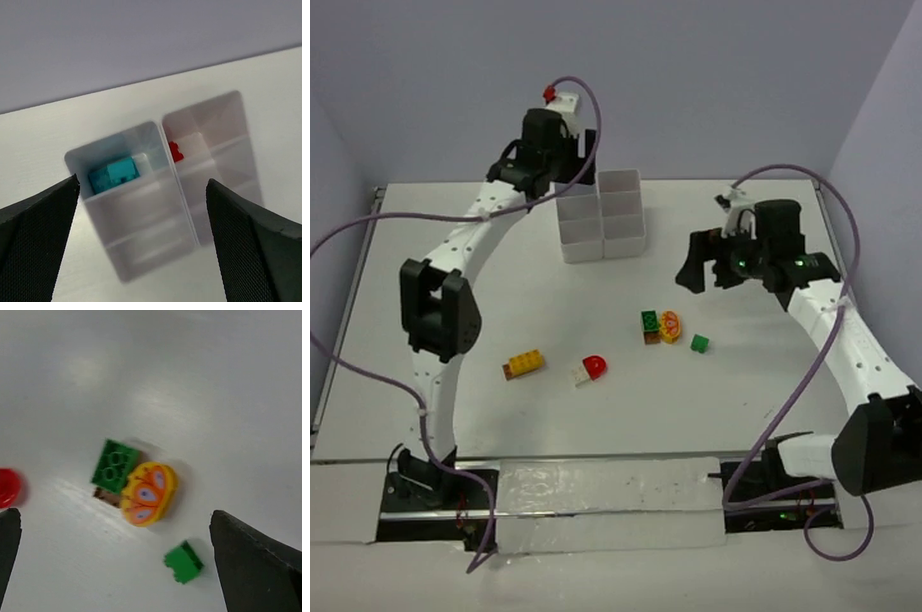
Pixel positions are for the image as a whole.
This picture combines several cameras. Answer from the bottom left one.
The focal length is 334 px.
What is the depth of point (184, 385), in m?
0.331
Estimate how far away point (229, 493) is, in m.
0.316
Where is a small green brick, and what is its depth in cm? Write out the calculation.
Location: (184, 561)
Edge pixels: (173, 548), (193, 578)
Size in pixels = √((193 - 173)² + (578 - 548)²) = 36 px
Real size ≈ 3.2 cm
Distance = focal length · real size / size in pixels = 334 · 3.2 / 36 = 29.7 cm
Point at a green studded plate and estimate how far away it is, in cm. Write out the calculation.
Location: (118, 465)
Edge pixels: (106, 490), (126, 443)
Size in pixels = √((126 - 106)² + (490 - 443)²) = 51 px
Real size ≈ 4.9 cm
Distance = focal length · real size / size in pixels = 334 · 4.9 / 51 = 32.1 cm
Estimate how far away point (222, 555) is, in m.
0.131
